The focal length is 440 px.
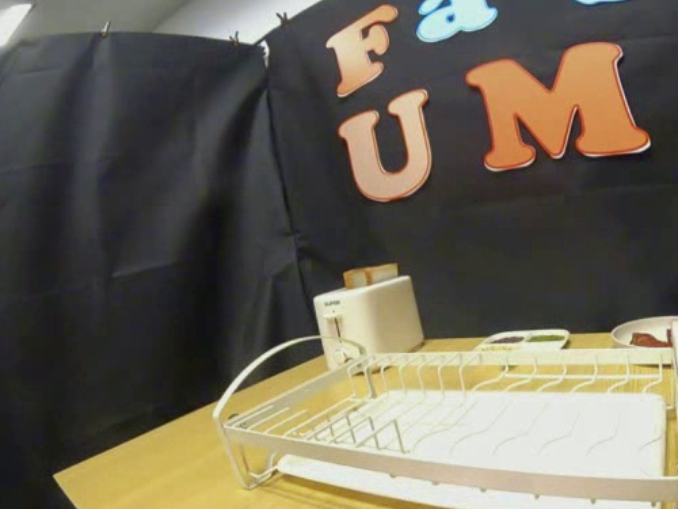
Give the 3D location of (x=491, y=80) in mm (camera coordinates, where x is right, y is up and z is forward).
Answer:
(299, 466, 889)

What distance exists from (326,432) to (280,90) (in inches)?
48.81

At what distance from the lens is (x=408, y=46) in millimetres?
1028

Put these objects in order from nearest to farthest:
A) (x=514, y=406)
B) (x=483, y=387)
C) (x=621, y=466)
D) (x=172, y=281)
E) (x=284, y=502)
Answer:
(x=621, y=466) → (x=284, y=502) → (x=514, y=406) → (x=483, y=387) → (x=172, y=281)

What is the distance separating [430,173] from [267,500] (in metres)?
0.860

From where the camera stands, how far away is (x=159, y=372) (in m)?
1.034

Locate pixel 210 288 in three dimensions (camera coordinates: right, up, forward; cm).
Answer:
(-34.4, -8.6, 115.8)

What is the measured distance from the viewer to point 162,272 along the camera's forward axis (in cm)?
109.3

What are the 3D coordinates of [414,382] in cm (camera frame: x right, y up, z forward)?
(10.5, -20.7, 59.9)

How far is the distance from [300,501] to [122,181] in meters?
1.034

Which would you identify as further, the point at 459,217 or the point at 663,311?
the point at 459,217

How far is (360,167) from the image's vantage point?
1155 millimetres

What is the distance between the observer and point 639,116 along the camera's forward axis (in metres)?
0.683

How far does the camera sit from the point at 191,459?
508 mm

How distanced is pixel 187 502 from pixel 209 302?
79.9 cm

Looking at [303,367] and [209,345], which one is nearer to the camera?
[303,367]

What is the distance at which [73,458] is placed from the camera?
2.802 feet

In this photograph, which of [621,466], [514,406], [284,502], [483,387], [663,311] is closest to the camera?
[621,466]

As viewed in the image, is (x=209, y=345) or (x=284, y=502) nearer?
(x=284, y=502)

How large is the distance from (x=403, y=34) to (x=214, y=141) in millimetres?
606

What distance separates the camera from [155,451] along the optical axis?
1.903ft

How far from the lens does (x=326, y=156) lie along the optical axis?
1.225m

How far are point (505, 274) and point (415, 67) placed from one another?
2.086 feet
